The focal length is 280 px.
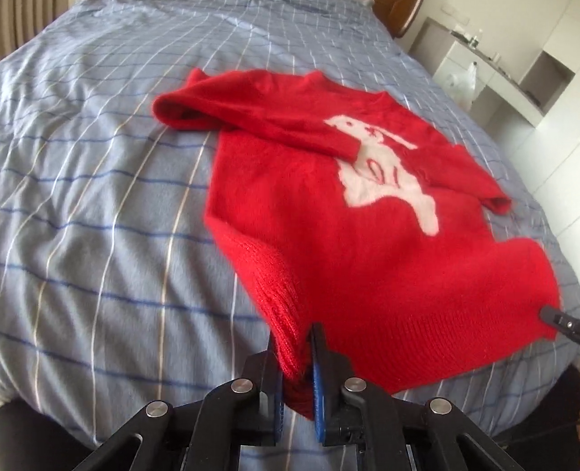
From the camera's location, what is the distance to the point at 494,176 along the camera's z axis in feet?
1.509

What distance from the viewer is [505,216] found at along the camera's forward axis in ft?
1.207

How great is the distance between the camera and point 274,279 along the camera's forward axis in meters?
0.114

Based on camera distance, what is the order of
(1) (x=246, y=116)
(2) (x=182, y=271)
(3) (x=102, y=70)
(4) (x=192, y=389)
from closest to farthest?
(4) (x=192, y=389), (2) (x=182, y=271), (1) (x=246, y=116), (3) (x=102, y=70)

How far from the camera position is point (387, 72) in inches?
24.62

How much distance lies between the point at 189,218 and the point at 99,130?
168 millimetres

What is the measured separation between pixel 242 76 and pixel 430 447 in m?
0.364

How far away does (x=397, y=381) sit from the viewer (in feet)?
0.455

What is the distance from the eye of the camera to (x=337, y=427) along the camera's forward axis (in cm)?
6.0

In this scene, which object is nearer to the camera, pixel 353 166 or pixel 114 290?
pixel 114 290

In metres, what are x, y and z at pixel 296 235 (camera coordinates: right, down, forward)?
(0.005, 0.000, 0.210)

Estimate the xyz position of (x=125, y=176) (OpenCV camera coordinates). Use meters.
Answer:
(-0.139, -0.053, 0.202)

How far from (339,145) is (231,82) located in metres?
0.146

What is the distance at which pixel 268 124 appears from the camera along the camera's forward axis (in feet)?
0.874

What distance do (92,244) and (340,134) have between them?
0.279 m

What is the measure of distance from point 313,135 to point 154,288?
22.1cm

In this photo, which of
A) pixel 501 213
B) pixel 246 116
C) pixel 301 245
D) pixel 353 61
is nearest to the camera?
pixel 301 245

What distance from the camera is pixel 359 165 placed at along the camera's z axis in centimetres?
28.9

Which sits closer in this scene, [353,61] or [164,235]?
[164,235]

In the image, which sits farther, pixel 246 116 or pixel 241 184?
pixel 246 116

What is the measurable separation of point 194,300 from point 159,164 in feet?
0.427

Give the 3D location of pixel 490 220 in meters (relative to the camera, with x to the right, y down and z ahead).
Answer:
(0.303, -0.029, 0.339)

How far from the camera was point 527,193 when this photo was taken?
0.473 metres
